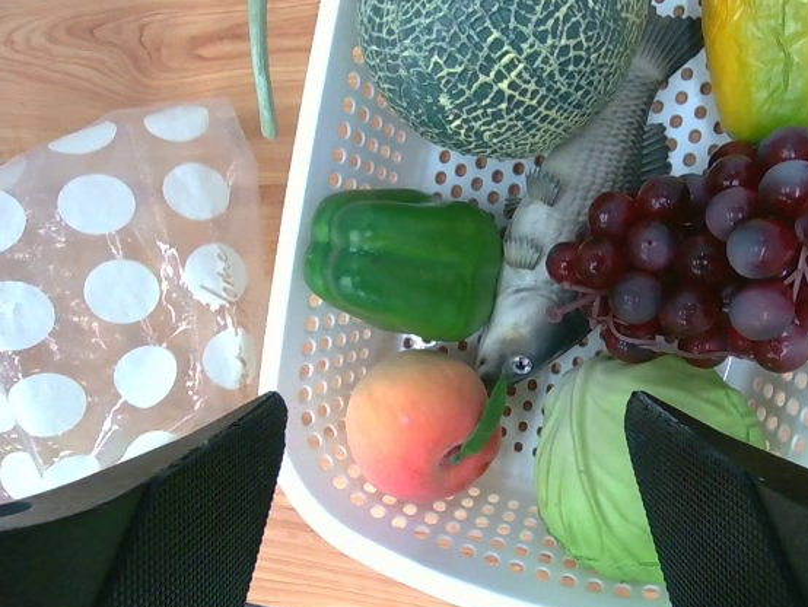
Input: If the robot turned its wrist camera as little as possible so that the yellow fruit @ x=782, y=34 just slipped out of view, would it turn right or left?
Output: Left
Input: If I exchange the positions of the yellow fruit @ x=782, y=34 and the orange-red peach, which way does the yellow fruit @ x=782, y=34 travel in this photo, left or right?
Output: Left
